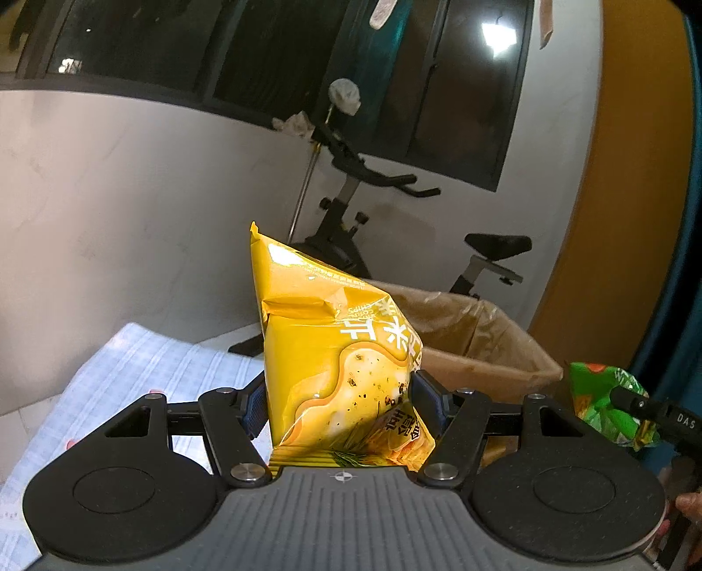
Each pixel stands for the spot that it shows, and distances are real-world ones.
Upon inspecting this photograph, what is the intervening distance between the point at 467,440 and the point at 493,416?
0.024m

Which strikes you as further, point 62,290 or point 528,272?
point 528,272

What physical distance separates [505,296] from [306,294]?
1390 millimetres

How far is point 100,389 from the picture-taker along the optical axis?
381mm

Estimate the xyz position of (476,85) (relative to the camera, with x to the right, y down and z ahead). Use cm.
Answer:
(66.0, -106.8, 133.6)

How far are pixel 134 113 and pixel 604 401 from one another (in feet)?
4.245

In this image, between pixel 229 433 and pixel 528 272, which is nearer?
pixel 229 433

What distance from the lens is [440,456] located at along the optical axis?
6.5 cm

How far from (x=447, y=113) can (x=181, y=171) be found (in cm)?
129.2

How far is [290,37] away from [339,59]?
0.413m

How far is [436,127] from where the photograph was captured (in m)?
1.507

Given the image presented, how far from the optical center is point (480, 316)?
49.7 cm

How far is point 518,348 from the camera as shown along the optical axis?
0.405 m

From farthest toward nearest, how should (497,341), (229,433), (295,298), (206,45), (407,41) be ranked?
(407,41) → (206,45) → (497,341) → (295,298) → (229,433)

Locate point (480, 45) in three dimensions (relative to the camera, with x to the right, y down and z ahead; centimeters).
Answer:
(71.5, -134.2, 127.6)

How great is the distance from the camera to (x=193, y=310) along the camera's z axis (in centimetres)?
136.9

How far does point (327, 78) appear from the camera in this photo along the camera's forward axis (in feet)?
5.439

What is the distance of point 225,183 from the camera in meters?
1.270

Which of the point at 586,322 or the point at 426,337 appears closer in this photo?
the point at 426,337

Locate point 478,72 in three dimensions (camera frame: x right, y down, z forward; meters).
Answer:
(0.680, -1.151, 1.316)

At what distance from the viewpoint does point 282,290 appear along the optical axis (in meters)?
0.129

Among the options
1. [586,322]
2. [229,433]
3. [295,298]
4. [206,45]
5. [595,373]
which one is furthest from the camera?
[206,45]

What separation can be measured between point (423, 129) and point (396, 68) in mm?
489
